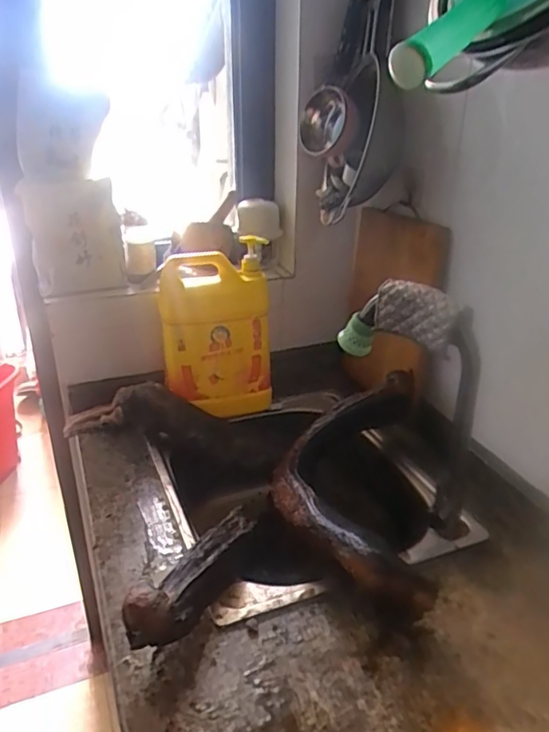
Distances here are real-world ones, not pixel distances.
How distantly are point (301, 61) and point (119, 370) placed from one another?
671 millimetres

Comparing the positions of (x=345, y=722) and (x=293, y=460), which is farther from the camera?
(x=293, y=460)

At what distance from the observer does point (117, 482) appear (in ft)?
2.868

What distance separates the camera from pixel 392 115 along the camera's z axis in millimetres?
877

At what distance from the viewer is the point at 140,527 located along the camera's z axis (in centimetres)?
78.3

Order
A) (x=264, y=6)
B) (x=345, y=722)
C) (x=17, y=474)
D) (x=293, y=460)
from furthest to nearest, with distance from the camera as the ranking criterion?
(x=17, y=474) > (x=264, y=6) > (x=293, y=460) > (x=345, y=722)

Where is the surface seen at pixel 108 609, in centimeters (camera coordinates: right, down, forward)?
(-19.4, 28.6, 66.7)

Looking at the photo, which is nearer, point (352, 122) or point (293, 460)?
point (293, 460)

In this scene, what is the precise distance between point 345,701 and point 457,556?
264 mm

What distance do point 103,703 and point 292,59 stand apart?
1.433 m

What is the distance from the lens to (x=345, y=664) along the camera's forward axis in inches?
23.91

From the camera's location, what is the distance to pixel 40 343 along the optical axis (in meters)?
1.047

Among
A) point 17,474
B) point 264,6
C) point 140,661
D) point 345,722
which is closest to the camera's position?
point 345,722

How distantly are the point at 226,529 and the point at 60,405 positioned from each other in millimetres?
477

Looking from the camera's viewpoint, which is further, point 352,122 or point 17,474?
point 17,474

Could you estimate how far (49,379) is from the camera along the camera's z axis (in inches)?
41.71

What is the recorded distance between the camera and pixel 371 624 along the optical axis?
0.648 meters

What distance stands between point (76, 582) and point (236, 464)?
0.961m

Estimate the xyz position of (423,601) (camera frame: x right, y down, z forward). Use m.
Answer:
(0.155, 0.246, 0.594)

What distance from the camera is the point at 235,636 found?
63.6 centimetres

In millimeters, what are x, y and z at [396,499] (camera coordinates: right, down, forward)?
(207, 226, 962)

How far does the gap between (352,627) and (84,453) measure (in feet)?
1.747

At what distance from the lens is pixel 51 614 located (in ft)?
5.033
